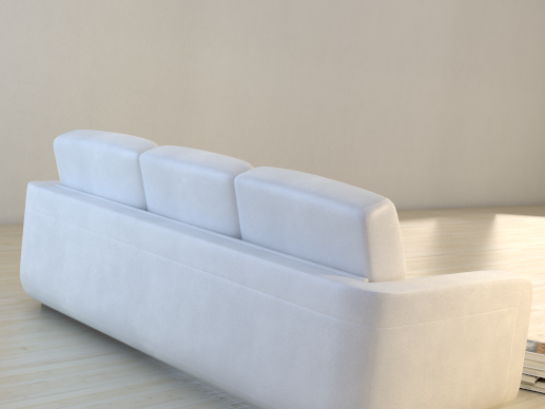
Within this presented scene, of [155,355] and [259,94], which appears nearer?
[155,355]

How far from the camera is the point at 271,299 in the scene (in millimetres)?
3129

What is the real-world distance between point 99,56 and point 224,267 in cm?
355

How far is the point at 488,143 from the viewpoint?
1007cm

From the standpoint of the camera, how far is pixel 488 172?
10.2 metres

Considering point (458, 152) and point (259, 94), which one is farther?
point (458, 152)

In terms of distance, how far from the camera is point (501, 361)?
11.1ft

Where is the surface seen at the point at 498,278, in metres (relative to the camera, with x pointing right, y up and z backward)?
(0.79, -0.26, -3.28)

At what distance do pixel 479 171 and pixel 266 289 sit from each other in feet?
23.9

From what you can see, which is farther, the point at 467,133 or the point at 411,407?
the point at 467,133

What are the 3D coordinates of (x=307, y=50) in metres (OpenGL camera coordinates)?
(0.30, 1.31, -7.87)

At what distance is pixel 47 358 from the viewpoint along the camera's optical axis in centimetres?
365

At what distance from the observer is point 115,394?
3.35 meters

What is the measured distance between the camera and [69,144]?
4.12m

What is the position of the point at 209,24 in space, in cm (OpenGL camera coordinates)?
(-48, 137, -709)

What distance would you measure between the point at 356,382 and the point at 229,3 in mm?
4809

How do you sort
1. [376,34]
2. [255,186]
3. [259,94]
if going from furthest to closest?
[376,34]
[259,94]
[255,186]

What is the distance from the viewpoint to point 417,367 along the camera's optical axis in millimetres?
3012

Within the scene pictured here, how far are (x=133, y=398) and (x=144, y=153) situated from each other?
0.99m

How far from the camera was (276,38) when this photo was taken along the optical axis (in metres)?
7.60

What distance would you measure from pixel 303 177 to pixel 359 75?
5338 mm

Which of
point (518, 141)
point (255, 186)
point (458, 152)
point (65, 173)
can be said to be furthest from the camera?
point (518, 141)

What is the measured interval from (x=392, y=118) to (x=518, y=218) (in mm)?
1805
